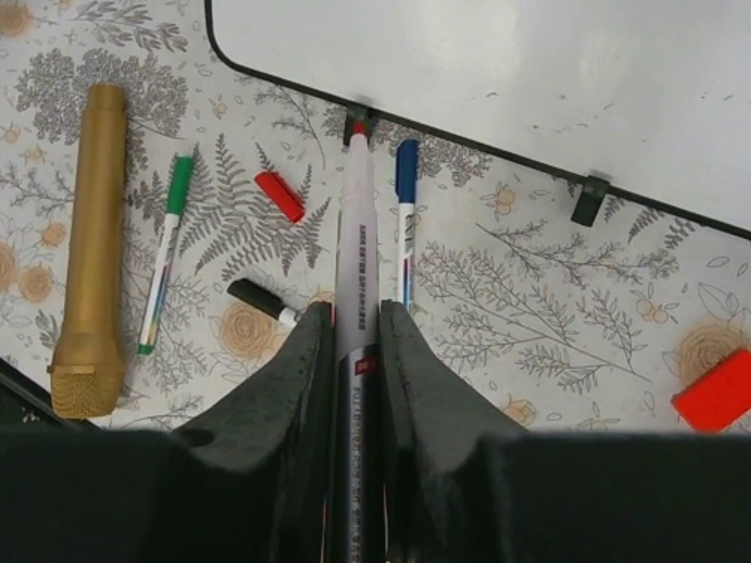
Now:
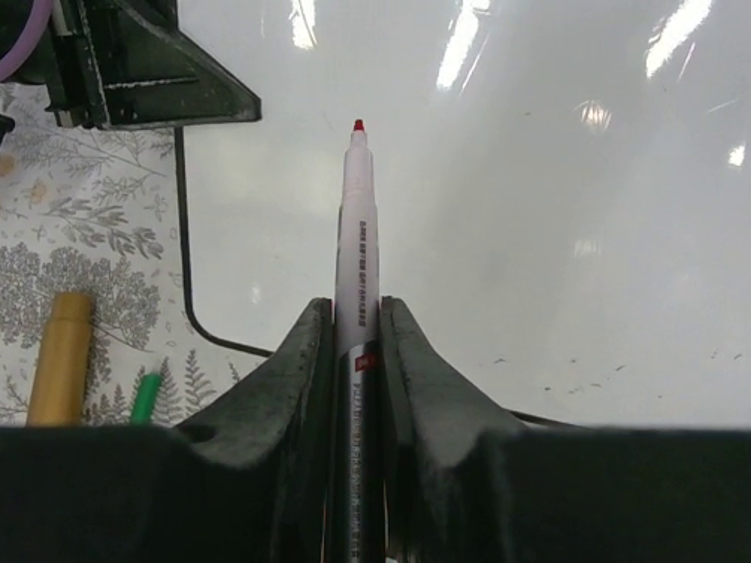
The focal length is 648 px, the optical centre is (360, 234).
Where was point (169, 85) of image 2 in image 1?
moved
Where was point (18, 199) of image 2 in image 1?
[48, 7]
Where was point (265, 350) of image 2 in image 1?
[289, 129]
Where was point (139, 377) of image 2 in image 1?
[173, 162]
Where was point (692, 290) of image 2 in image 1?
[707, 0]
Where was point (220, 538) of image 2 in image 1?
on the gripper
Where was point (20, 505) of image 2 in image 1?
on the gripper
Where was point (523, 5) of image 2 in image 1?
out of view
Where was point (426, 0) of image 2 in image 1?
out of view
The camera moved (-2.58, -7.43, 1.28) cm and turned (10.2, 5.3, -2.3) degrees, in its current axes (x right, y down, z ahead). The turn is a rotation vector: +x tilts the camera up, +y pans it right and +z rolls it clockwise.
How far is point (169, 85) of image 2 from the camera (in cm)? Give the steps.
In image 1: it moved, so can't triangulate
Depth by eye: about 34.1 cm
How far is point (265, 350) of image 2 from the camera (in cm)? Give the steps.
In image 1: (289, 129)
Lens distortion: small
With the camera's turn undone = (289, 129) rotated by (-10.2, -5.3, 2.3) degrees = (231, 241)
Parallax in y = 241 - 350 = -109 px
Pixels from centre = 241 - 234 = 7 px
Depth = (focal length * move down - pixels from centre * move ahead) / parallax = (648 * (-7.43) - 7 * 1.28) / (-109) = (-4814.64 - 8.96) / (-109) = -4823.6 / (-109) = 44.3 cm
